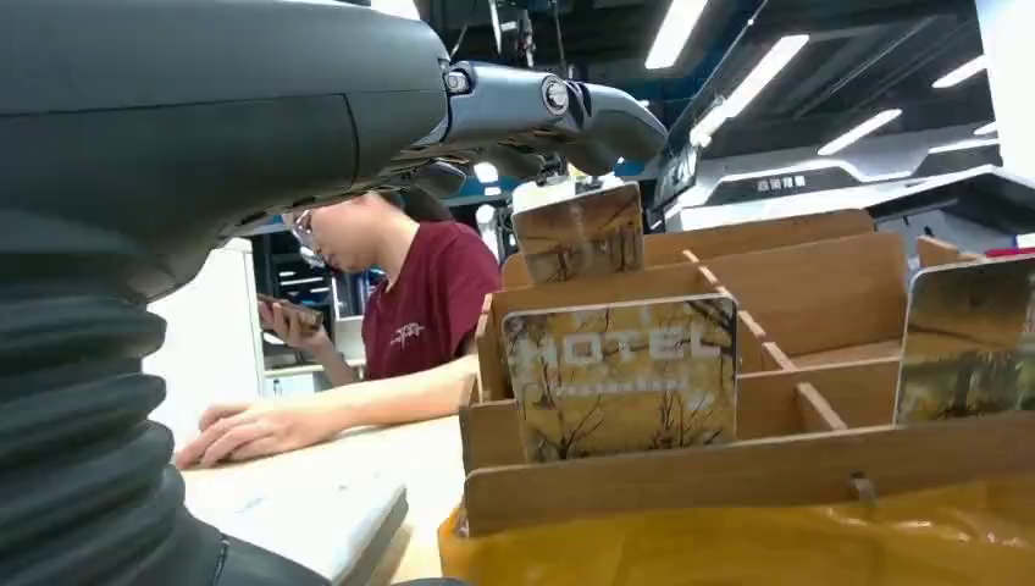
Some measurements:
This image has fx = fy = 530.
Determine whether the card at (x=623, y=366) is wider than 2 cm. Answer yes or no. Yes.
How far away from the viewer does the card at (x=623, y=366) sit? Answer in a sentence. The card at (x=623, y=366) sits about 11.9 cm away.
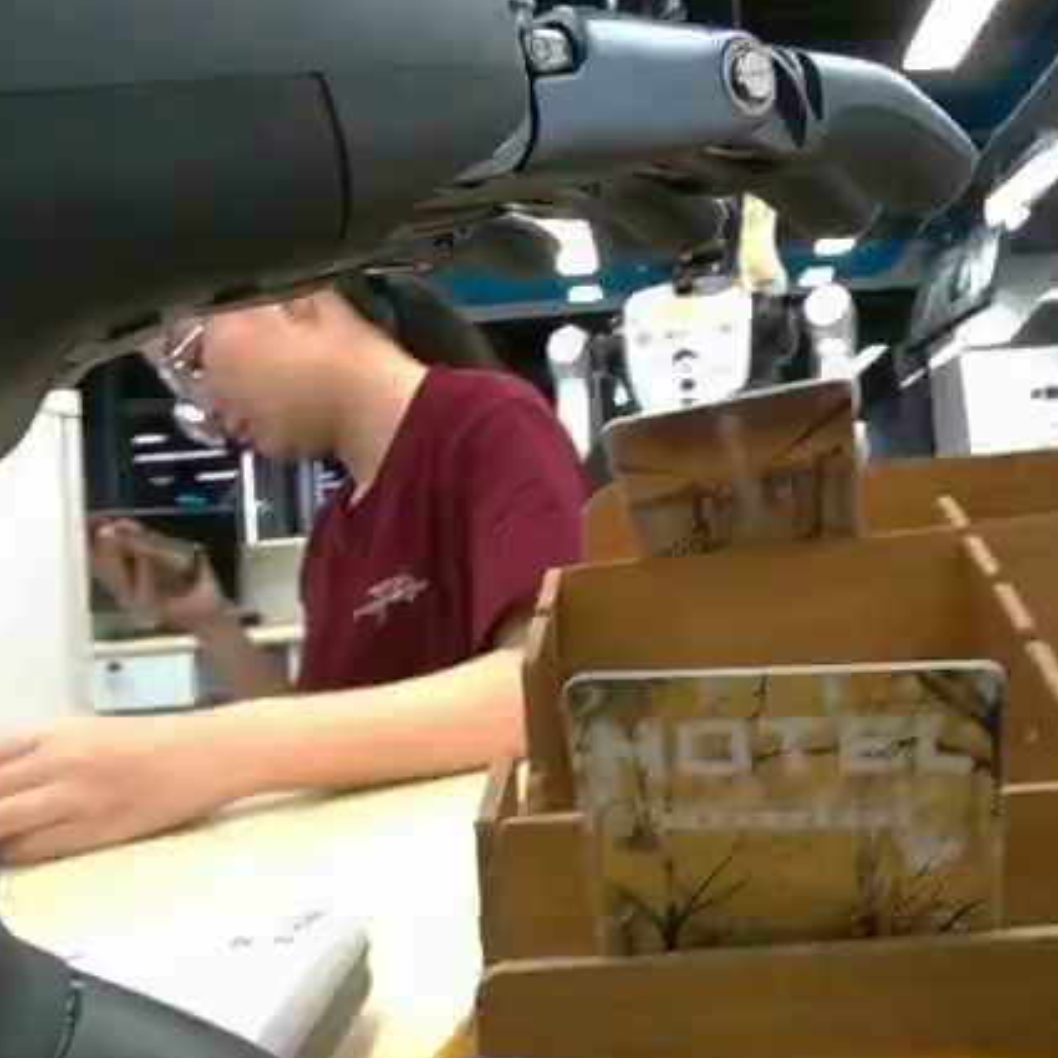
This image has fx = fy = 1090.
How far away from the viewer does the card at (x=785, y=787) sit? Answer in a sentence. The card at (x=785, y=787) sits about 12.8 cm away.
